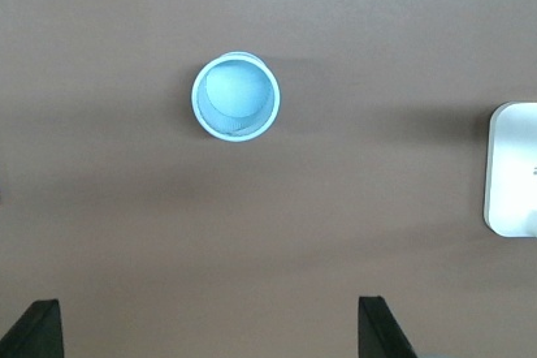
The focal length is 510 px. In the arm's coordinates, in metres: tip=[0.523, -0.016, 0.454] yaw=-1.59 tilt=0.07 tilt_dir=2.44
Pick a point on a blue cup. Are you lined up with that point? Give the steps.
Blue cup: pixel (235, 94)
Spot straight below the gripper: (247, 110)
Offset right in the image ≈ -0.013 m
Offset up in the image ≈ 0.019 m
Image right, in the arm's axes = (cos(yaw), sin(yaw)) = (cos(-1.59), sin(-1.59)) = (-0.019, -1.000)
Image up, in the arm's axes = (-sin(yaw), cos(yaw)) = (1.000, -0.019)
Move = offset right × image right + offset up × image up = -0.013 × (-0.019, -1.000) + 0.019 × (1.000, -0.019) = (0.019, 0.013) m
Goal = tip + move = (0.523, -0.016) + (0.019, 0.013) = (0.542, -0.003) m
Distance to move = √(0.019² + 0.013²) = 0.023 m
Lined up (within 0.02 m)? 0.023 ≥ 0.02, so no
